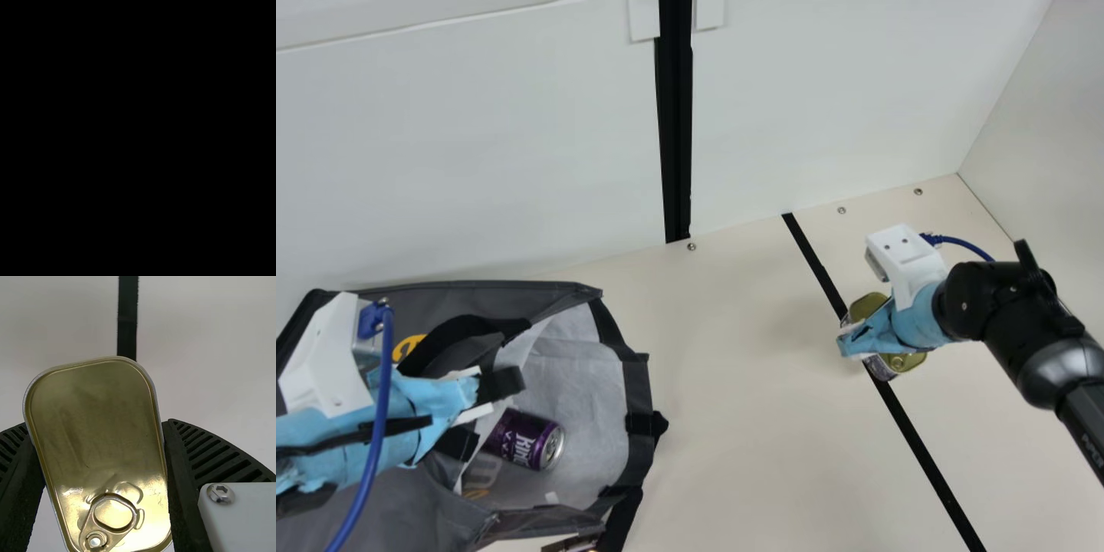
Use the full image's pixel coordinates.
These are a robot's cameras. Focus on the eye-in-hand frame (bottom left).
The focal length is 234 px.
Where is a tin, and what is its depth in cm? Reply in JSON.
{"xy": [94, 421], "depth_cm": 9.6}
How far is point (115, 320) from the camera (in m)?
0.218
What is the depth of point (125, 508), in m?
0.100
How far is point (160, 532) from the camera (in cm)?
10.3
